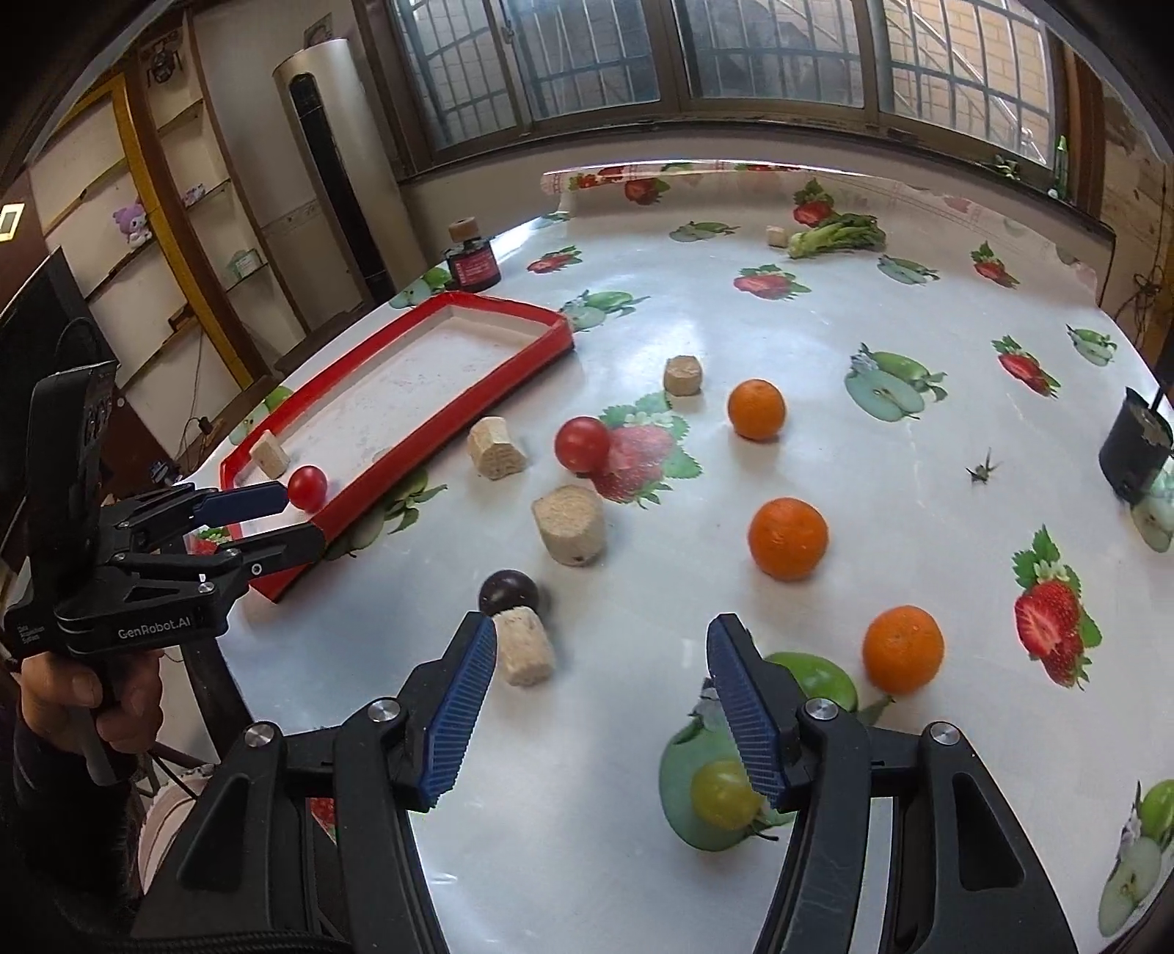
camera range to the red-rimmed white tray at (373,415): 34.6 centimeters.
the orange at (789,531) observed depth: 17.8 centimeters.
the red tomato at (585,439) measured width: 3.0 centimeters.
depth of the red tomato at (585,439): 24.2 centimeters.
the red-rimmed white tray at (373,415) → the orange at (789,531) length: 33.2 centimeters.
